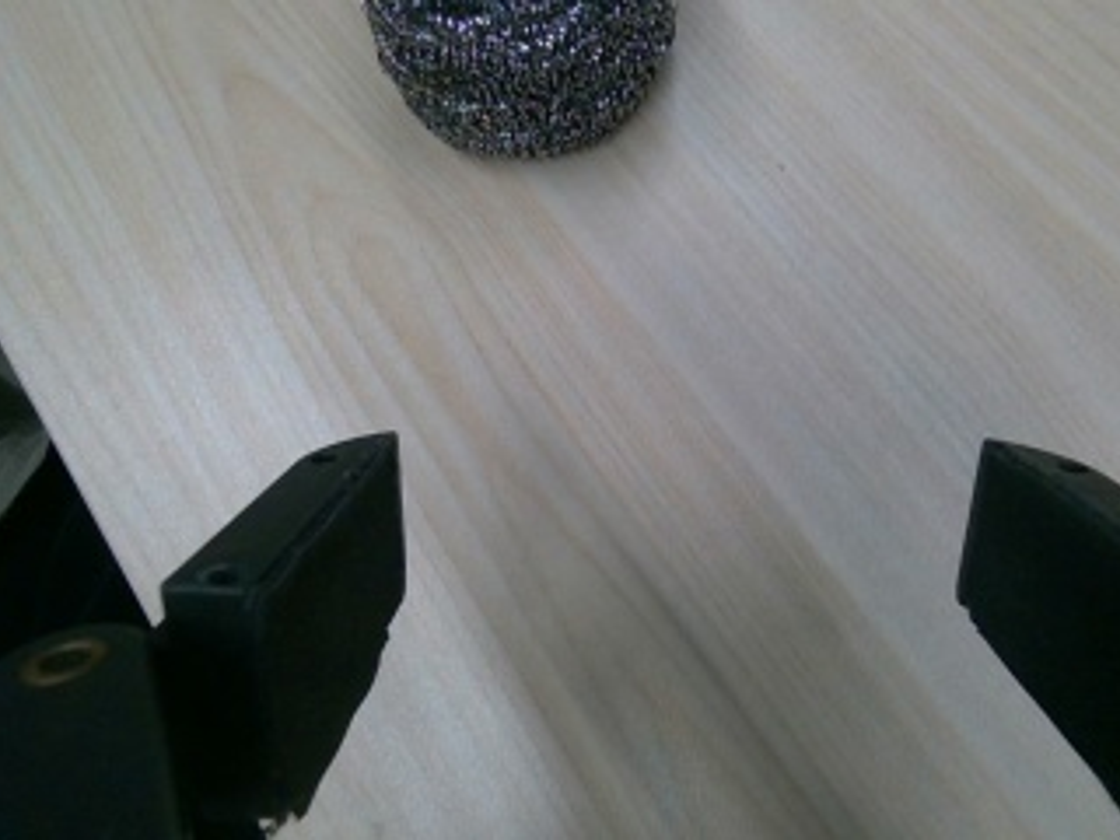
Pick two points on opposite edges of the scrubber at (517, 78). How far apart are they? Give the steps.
Real size ~ 4.8 cm
Edges: (393, 78), (652, 78)
Size in pixels = 652 - 393 = 259 px
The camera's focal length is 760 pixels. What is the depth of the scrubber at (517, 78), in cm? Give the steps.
Depth = focal length * real size / size in pixels = 760 * 4.8 / 259 = 14.1 cm
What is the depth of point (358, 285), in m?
0.152
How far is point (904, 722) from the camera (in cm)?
13.0
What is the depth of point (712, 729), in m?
0.131
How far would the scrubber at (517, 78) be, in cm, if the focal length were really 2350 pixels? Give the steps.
Depth = focal length * real size / size in pixels = 2350 * 4.8 / 259 = 43.6 cm
